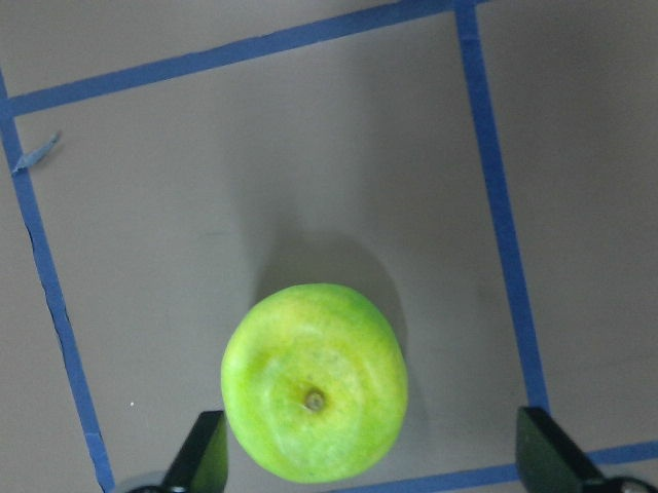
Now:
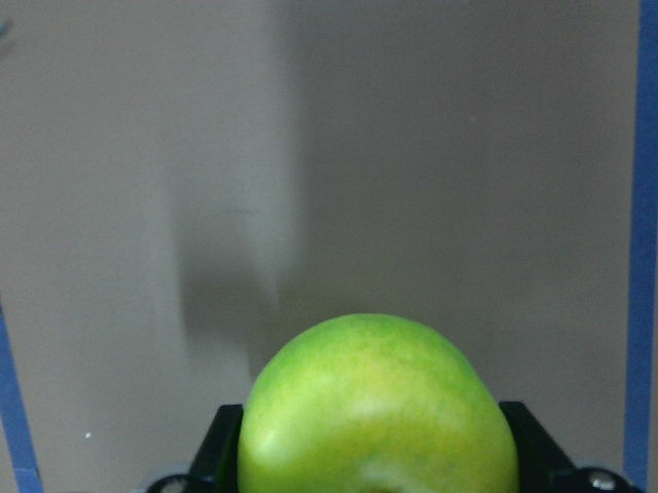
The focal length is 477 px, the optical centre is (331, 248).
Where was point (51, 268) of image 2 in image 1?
[99, 289]
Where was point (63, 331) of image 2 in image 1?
[110, 332]
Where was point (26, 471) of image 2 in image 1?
[92, 436]
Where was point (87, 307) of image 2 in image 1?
[124, 314]
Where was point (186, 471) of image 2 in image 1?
on the gripper
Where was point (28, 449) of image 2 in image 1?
[93, 418]
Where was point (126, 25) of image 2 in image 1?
[133, 123]
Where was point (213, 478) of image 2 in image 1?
on the gripper
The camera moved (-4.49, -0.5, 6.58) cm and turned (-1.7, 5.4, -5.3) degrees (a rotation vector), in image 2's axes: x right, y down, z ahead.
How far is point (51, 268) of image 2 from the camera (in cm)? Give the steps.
Match in image 1: (99, 289)
Lens distortion: small
Without the rotation = (99, 289) rotated by (1.7, -5.4, 5.3) degrees = (39, 252)
Parallax in y = 252 - 268 = -16 px
Pixels from centre = 252 - 248 = 4 px
Depth = (focal length · move down - pixels from centre · move ahead) / parallax = (477 · (-0.5) - 4 · 6.58) / (-16) = (-238.5 - 26.32) / (-16) = -264.82 / (-16) = 16.6 cm
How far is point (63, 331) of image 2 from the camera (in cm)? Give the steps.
Match in image 1: (110, 332)
Lens distortion: small
Without the rotation = (110, 332) rotated by (1.7, -5.4, 5.3) degrees = (47, 298)
Parallax in y = 298 - 331 = -33 px
Pixels from centre = 298 - 248 = 50 px
Depth = (focal length · move down - pixels from centre · move ahead) / parallax = (477 · (-0.5) - 50 · 6.58) / (-33) = (-238.5 - 329) / (-33) = -567.5 / (-33) = 17.2 cm
